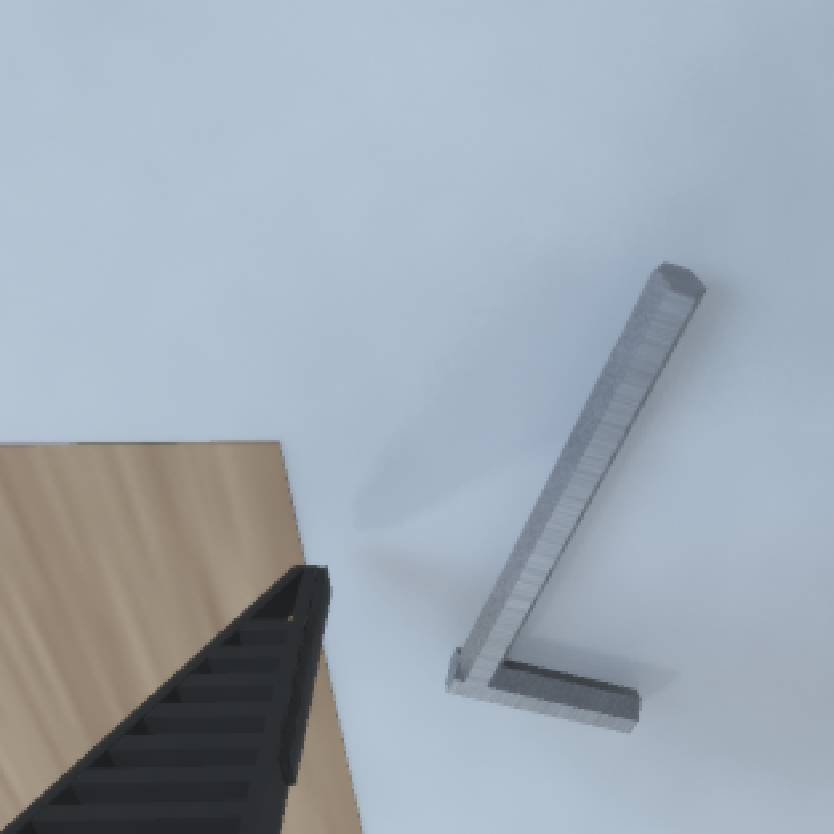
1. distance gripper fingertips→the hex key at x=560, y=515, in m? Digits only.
0.012
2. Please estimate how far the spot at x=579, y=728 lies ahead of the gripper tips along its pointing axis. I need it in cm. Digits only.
0.6
